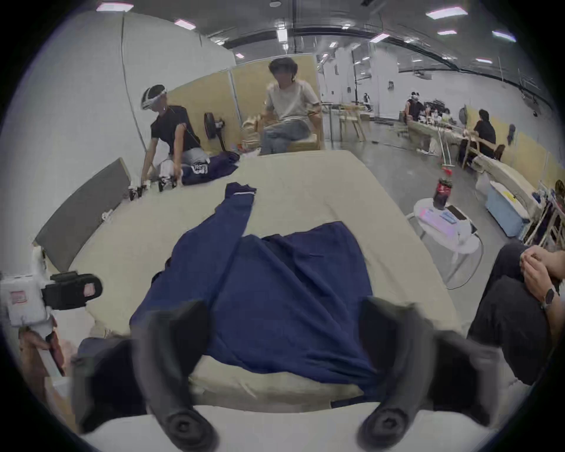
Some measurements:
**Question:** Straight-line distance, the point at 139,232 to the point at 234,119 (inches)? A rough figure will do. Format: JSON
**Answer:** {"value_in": 70}

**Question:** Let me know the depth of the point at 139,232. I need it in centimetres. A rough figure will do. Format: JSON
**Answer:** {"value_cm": 61}

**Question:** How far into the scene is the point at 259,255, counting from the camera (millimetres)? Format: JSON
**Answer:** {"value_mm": 391}

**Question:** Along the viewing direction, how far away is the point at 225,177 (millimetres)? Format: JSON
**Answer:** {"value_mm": 870}

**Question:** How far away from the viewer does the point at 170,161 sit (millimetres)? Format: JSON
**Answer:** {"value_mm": 951}

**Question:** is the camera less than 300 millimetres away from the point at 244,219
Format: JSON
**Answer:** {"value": false}

